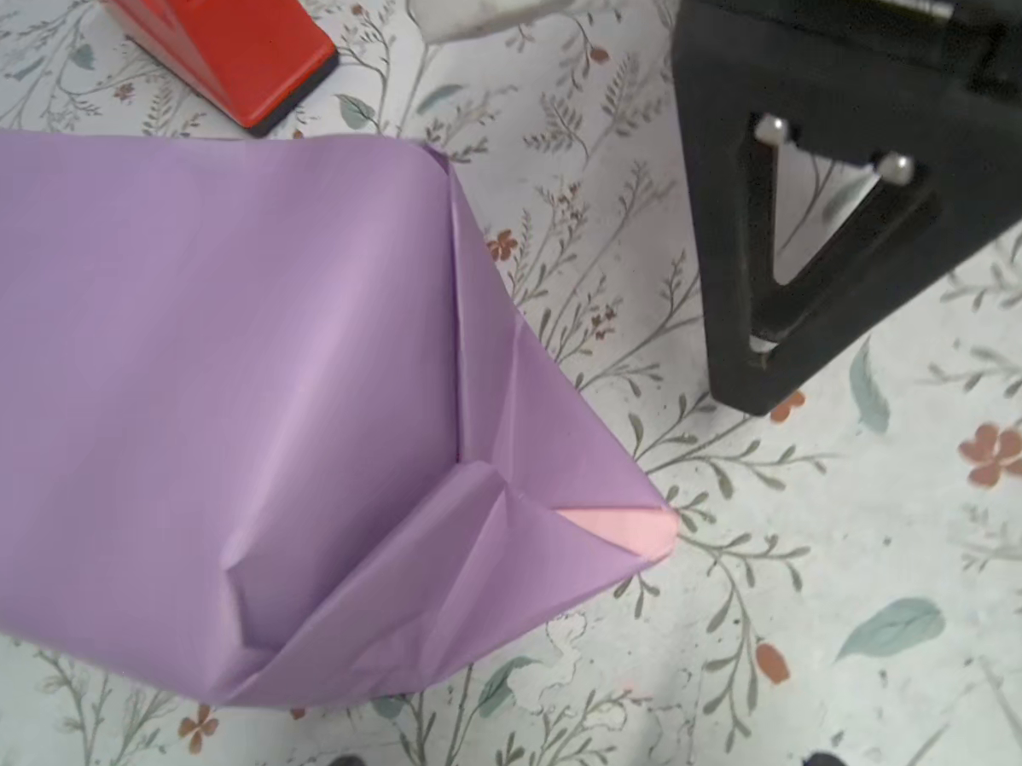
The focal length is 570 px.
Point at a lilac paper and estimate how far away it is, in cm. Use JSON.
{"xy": [211, 436], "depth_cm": 12.5}
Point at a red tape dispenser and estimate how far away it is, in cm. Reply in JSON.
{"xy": [211, 13], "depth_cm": 25.1}
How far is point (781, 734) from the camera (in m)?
0.155
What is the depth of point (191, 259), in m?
0.148
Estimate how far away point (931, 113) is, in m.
0.087
